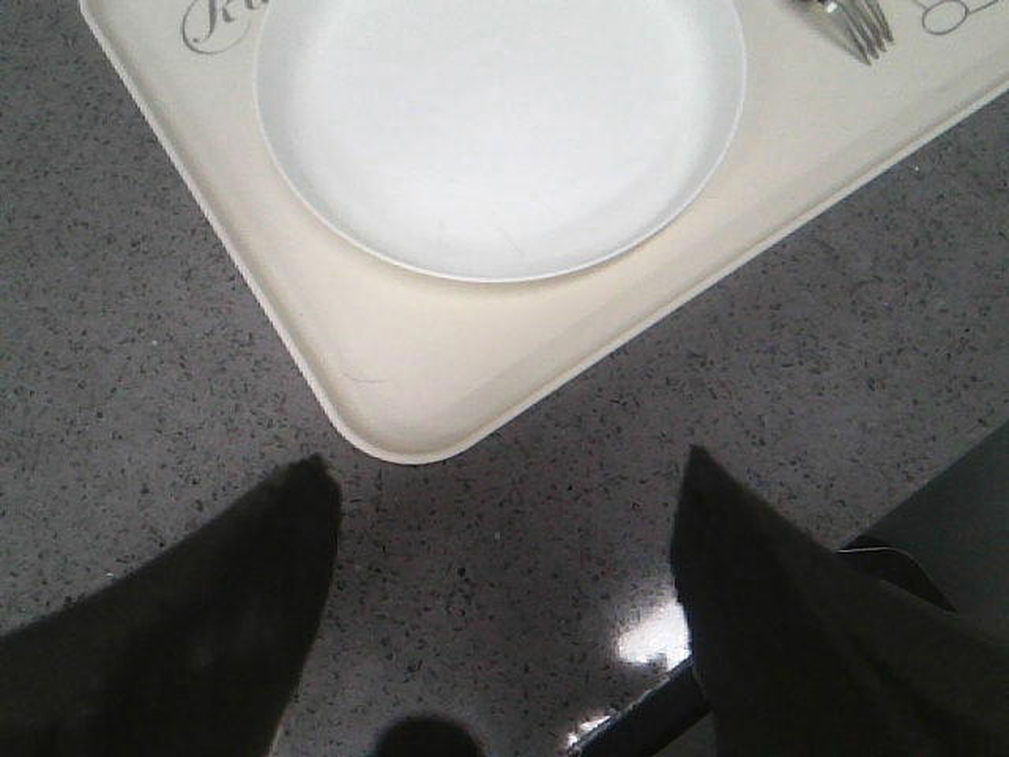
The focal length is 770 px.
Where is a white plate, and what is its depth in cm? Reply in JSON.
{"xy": [478, 141], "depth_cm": 30.6}
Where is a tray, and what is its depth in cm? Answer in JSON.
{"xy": [418, 363], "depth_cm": 27.8}
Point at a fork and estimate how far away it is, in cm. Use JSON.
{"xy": [867, 35], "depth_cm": 31.3}
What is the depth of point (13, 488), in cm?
26.8
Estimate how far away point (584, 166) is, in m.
0.30
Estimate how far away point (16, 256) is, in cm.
29.8
